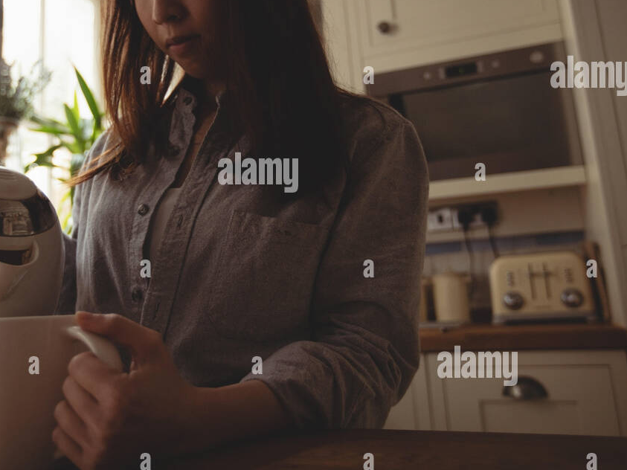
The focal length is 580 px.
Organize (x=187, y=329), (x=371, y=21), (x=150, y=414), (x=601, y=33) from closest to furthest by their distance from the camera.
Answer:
(x=150, y=414), (x=187, y=329), (x=601, y=33), (x=371, y=21)

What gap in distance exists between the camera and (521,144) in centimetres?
195

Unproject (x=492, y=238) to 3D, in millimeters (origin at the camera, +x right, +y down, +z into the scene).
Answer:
(678, 10, 2295)

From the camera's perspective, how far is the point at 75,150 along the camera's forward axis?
1895mm

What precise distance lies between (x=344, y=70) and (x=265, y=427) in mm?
1862

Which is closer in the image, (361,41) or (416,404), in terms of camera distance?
(416,404)

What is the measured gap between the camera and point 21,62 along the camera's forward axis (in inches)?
81.9

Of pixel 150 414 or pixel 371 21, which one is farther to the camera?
pixel 371 21

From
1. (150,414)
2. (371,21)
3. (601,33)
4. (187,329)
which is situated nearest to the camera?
(150,414)

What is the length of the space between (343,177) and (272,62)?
185 mm

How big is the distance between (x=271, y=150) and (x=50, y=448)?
458 millimetres

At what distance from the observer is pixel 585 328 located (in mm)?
1659

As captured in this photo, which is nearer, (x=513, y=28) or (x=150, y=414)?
(x=150, y=414)

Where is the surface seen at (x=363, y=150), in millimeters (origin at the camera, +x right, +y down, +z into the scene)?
(61, -107, 735)

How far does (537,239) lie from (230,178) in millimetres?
1771

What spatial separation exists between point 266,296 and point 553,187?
5.70 feet

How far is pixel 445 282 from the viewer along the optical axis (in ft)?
6.74

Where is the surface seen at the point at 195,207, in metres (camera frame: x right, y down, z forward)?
(-0.16, -0.04, 0.75)

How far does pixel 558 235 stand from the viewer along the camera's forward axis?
224cm

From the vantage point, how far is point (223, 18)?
0.72 meters

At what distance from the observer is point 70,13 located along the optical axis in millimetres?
2452

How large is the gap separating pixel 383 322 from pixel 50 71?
157 cm

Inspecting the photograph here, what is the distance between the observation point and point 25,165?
6.18ft
